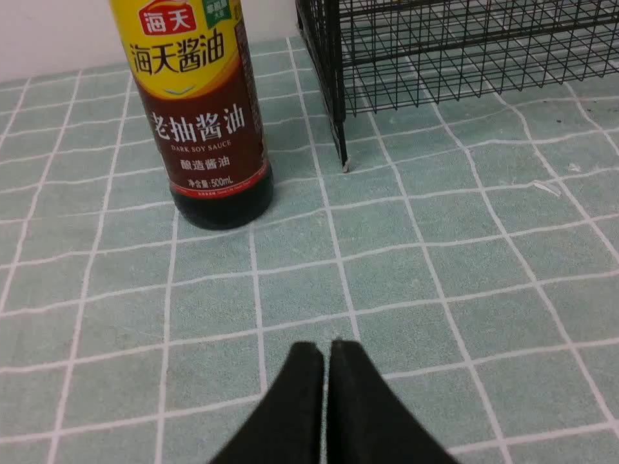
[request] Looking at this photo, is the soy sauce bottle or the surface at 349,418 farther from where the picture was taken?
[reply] the soy sauce bottle
